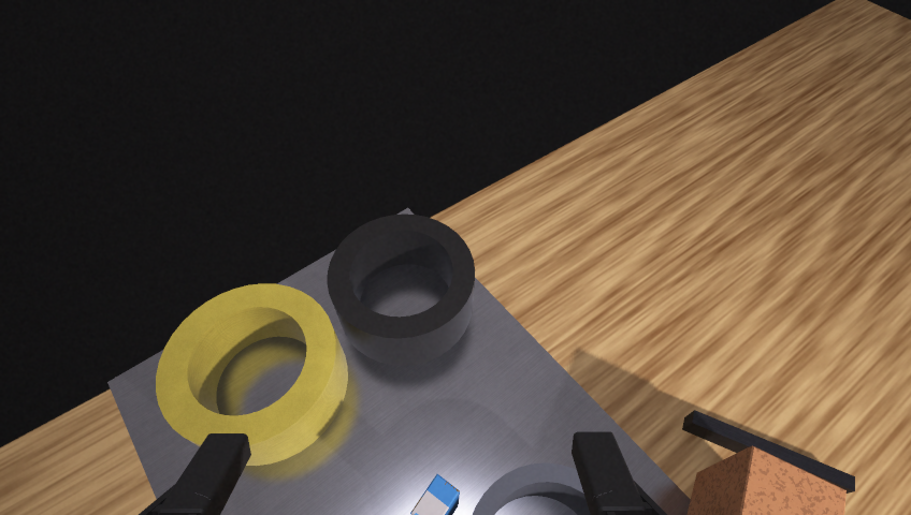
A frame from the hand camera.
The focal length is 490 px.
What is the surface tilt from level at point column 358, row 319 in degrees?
1
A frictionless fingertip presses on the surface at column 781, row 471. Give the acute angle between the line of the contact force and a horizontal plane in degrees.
90
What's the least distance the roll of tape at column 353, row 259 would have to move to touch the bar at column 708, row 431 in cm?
17.0
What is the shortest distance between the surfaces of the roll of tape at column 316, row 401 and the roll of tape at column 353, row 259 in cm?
0.7
